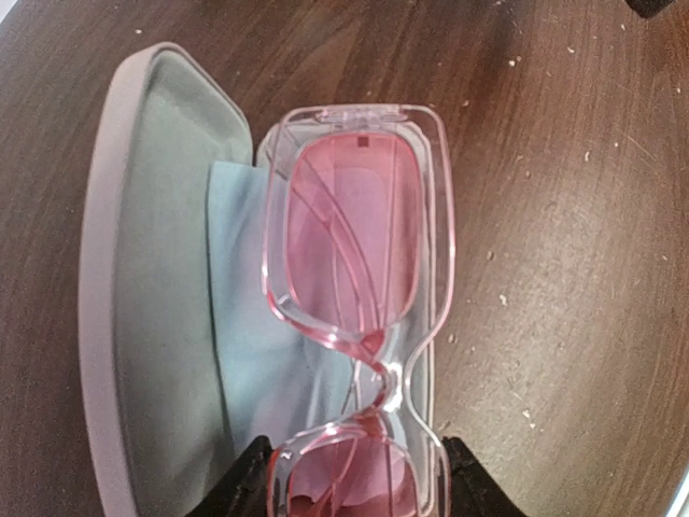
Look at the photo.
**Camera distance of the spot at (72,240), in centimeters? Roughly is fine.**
16 cm

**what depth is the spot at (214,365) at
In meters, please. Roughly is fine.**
0.12 m

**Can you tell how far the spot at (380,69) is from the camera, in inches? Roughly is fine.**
6 in

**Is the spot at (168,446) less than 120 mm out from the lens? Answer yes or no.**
yes

